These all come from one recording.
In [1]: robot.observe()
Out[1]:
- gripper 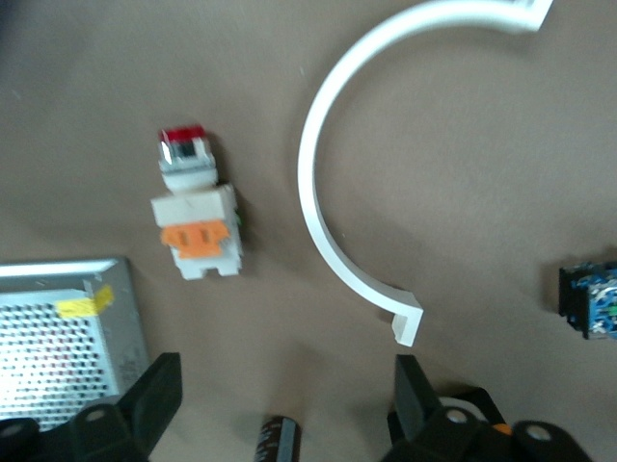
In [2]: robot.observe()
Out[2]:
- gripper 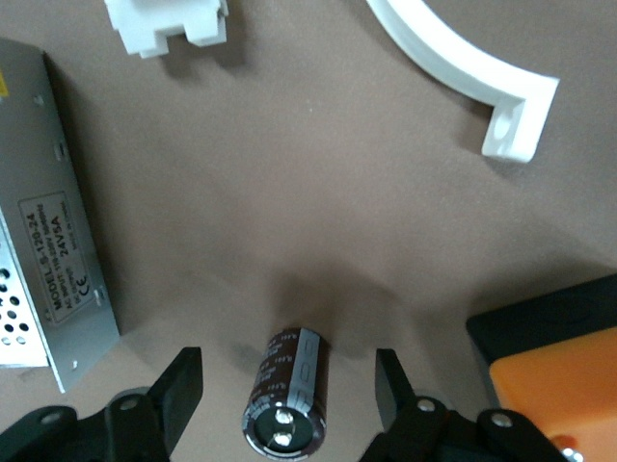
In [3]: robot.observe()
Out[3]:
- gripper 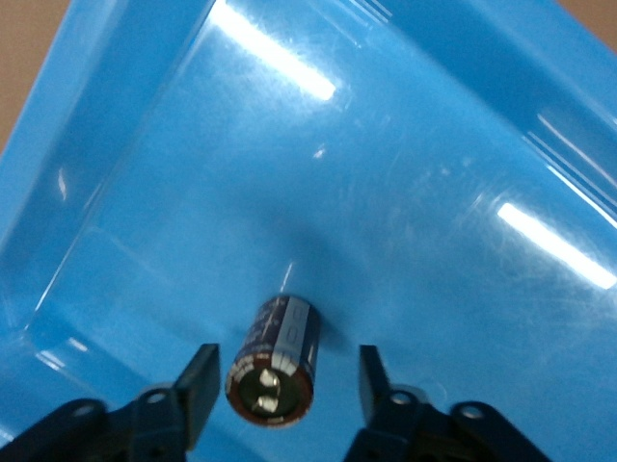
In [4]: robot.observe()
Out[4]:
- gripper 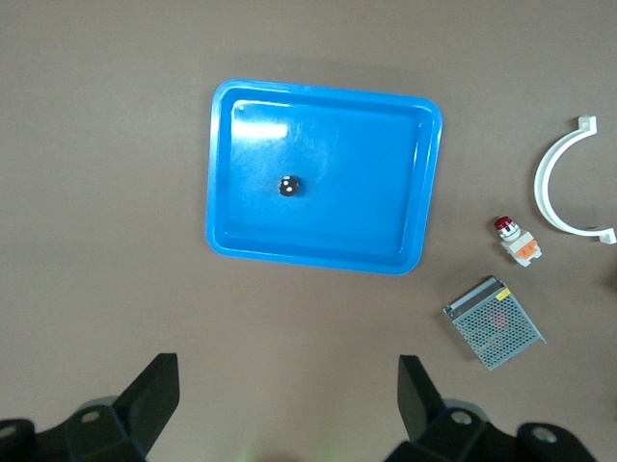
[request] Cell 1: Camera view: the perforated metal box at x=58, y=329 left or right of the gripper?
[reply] I'm going with left.
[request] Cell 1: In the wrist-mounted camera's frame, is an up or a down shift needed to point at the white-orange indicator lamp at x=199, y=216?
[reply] Direction: up.
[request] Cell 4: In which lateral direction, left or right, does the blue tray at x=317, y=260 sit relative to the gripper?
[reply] My answer: right.
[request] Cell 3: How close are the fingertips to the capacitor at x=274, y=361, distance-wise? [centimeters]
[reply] 4.3 centimeters away.
